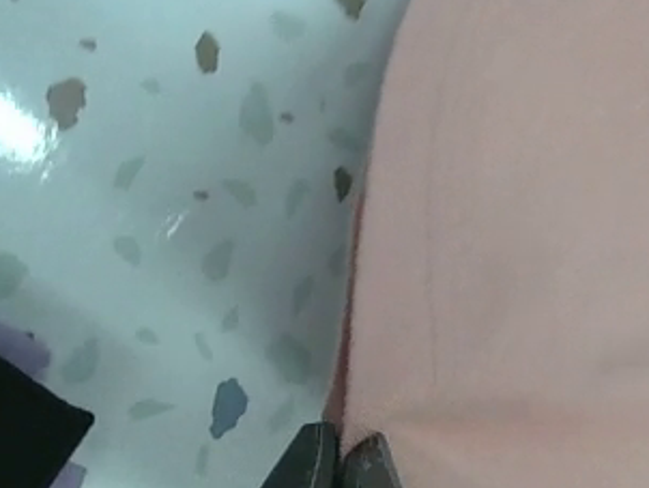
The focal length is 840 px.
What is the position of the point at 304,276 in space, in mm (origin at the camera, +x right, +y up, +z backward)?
(-7, -12, -308)

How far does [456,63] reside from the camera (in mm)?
320

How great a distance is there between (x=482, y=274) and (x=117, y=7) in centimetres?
15.7

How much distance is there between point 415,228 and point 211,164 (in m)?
0.08

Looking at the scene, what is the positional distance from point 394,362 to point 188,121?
0.11 m

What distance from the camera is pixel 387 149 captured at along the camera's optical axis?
0.31 meters

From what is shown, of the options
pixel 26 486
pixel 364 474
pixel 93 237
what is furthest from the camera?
pixel 93 237

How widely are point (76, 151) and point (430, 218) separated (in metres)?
0.12

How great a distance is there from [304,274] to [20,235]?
9.6 centimetres

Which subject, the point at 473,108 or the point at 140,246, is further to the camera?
the point at 473,108

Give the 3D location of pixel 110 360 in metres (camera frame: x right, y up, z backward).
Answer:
(-0.072, -0.039, -0.286)

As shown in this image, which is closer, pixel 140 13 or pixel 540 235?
pixel 140 13

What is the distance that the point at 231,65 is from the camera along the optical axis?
0.30m

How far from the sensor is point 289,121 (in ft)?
1.01

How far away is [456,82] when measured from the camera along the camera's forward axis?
0.32m

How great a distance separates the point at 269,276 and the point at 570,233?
0.390 feet

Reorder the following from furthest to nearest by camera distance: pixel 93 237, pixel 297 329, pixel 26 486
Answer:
pixel 297 329 > pixel 93 237 > pixel 26 486

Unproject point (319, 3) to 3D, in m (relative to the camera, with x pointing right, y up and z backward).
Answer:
(-0.001, 0.087, -0.311)

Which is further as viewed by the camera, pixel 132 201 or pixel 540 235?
pixel 540 235

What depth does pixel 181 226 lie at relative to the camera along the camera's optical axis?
295mm

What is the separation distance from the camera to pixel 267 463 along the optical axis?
303 mm

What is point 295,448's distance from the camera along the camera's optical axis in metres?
0.13

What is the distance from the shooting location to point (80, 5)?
0.29 meters
